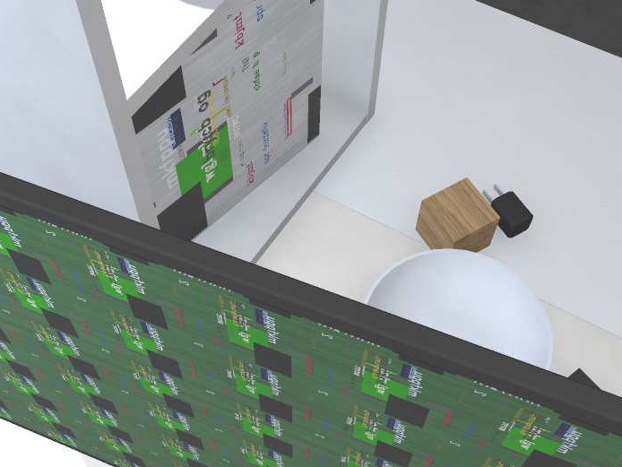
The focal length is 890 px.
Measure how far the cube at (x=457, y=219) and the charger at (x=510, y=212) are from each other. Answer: Approx. 2.4 inches.
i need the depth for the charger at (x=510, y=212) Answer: Approx. 31.5 inches.
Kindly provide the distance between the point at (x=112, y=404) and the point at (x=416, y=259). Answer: Approx. 14.1 inches.
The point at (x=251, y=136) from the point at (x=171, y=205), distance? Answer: Approx. 3.6 inches.
